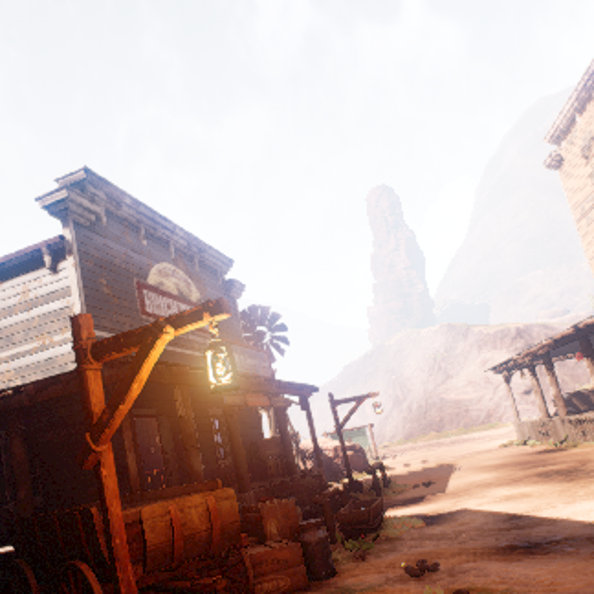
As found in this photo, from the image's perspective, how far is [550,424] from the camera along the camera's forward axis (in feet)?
78.4

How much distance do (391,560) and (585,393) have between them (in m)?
23.2

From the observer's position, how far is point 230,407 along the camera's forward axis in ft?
45.5

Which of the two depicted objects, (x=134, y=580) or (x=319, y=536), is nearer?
(x=134, y=580)

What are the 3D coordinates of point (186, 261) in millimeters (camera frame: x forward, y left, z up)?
(18423, 3615, 1069)

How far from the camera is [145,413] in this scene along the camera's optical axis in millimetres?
13174

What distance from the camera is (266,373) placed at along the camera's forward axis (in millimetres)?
16602

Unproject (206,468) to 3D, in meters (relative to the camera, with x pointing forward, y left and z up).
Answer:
(15.63, 2.56, -4.75)

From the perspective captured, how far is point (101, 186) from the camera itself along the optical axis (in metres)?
13.9

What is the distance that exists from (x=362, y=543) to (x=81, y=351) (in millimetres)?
5958

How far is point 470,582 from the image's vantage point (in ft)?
21.8

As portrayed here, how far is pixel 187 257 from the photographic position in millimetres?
18655

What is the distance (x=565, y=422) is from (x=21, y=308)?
1911cm

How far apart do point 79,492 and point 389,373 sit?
69.1 m

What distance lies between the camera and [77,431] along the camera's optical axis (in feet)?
37.9

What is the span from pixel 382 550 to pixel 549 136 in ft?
76.6

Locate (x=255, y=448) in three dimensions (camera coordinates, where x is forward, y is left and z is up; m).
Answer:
(18.48, 1.41, -4.91)

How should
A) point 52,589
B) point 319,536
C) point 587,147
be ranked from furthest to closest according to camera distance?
point 587,147 → point 319,536 → point 52,589

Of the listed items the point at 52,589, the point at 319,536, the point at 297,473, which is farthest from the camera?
the point at 297,473

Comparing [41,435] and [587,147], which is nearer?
[41,435]

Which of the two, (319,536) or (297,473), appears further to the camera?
(297,473)

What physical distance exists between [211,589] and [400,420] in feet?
200

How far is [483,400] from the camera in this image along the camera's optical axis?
59.0 meters
